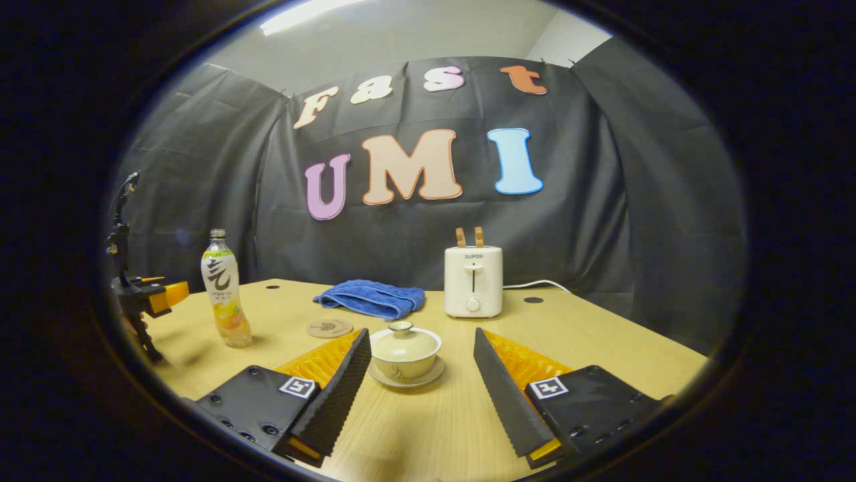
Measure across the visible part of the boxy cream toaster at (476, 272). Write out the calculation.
Actual span ≈ 12.3 cm
Edge pixels: (444, 272), (502, 272)
Apparent span = 502 - 444 = 58 px
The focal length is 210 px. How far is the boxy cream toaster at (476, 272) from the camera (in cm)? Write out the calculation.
Depth = focal length · actual span / apparent span = 210 · 12.3 / 58 = 44.5 cm
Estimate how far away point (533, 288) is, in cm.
65.7
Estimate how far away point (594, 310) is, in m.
0.359
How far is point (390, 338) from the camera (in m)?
0.220
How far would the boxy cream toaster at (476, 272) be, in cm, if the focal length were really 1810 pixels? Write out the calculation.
Depth = focal length · actual span / apparent span = 1810 · 12.3 / 58 = 383.8 cm
